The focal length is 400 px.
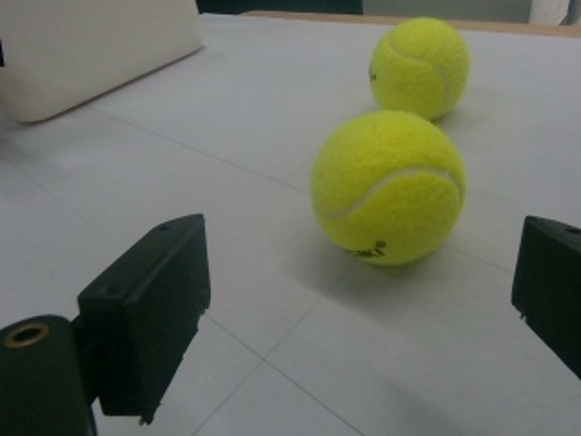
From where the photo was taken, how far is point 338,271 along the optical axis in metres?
0.187

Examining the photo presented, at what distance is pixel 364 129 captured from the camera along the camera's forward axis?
0.152m

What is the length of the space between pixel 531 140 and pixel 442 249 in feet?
0.369

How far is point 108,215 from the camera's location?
26.1 cm

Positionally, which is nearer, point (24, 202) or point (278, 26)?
point (24, 202)

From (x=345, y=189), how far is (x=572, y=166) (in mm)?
151

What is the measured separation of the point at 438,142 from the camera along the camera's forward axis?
0.488ft

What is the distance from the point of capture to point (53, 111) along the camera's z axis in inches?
15.93

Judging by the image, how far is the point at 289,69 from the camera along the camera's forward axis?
399 mm

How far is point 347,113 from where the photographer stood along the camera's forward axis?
1.007 feet

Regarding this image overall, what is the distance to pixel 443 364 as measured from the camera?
0.141m

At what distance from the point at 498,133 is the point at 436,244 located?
0.134 metres

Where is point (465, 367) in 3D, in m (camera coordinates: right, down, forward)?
(0.064, 0.055, 0.139)

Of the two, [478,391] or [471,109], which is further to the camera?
[471,109]

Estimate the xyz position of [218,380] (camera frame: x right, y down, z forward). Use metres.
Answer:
(-0.028, 0.064, 0.156)

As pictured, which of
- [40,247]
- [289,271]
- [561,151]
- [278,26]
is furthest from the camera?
[278,26]

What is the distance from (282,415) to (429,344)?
0.061 m

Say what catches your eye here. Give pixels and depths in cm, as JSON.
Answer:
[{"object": "white plastic bin", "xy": [68, 49], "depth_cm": 39.0}]
